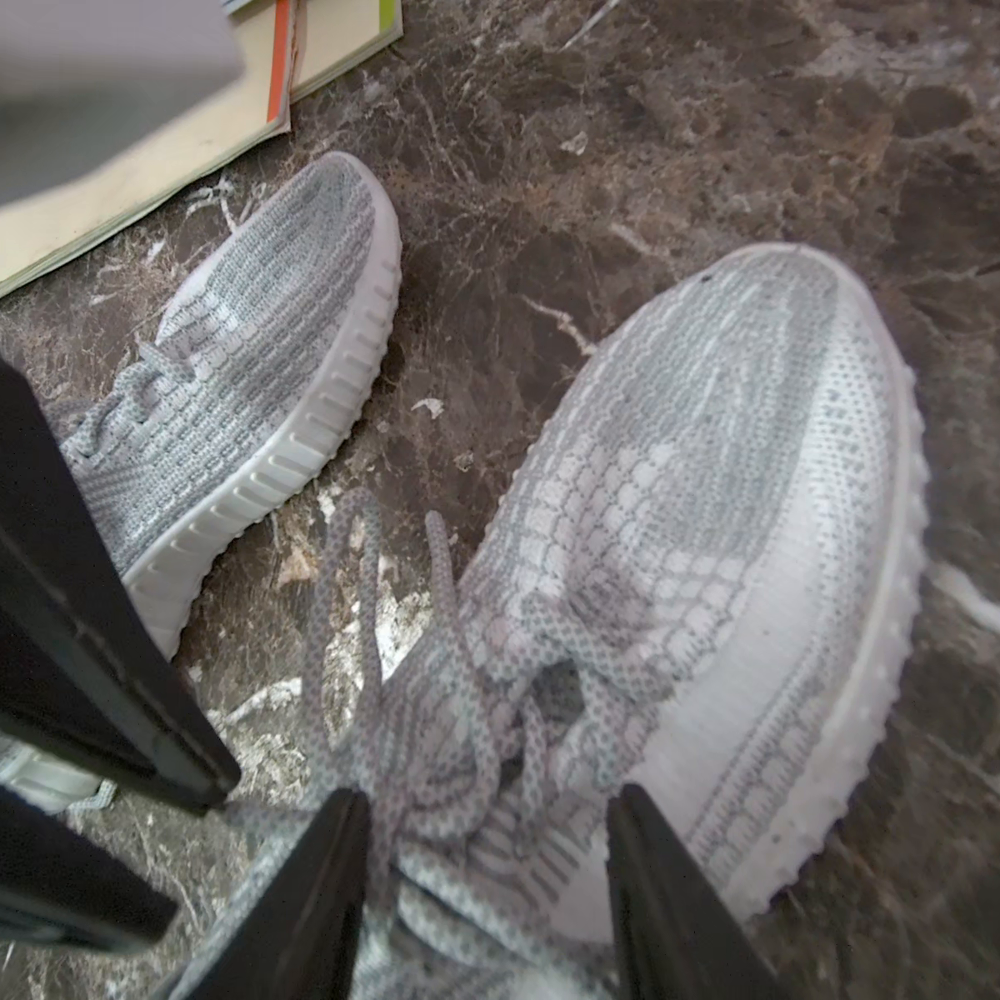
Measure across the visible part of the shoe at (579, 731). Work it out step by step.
True size: about 14.4 cm
Endpoints: (360, 955), (912, 392)
Size in pixels = sqrt((912 - 360)^2 + (955 - 392)^2) = 788 px
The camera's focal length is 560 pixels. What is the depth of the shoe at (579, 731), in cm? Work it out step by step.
Distance from the camera = focal length * true size / size in pixels = 560 * 14.4 / 788 = 10.2 cm
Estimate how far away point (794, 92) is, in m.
0.172
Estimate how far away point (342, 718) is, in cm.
18.1
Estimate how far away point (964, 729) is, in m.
0.120
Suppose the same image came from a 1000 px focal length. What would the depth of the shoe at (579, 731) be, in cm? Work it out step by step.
Distance from the camera = focal length * true size / size in pixels = 1000 * 14.4 / 788 = 18.3 cm
